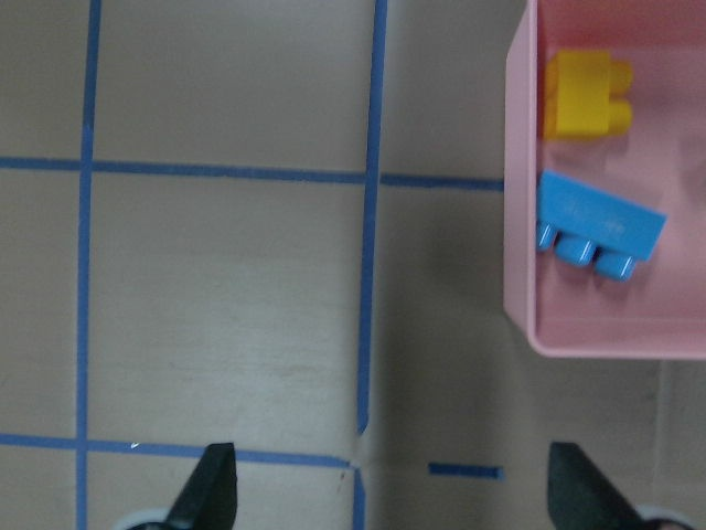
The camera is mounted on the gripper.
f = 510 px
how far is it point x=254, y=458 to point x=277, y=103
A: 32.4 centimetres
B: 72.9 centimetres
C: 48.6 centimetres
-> A
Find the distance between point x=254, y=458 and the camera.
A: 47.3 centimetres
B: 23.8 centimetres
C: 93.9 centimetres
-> A
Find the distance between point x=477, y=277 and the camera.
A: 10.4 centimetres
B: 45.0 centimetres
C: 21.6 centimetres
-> B
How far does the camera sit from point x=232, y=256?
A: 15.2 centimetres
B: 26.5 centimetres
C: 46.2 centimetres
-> C
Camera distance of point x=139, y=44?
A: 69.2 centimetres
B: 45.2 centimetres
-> B
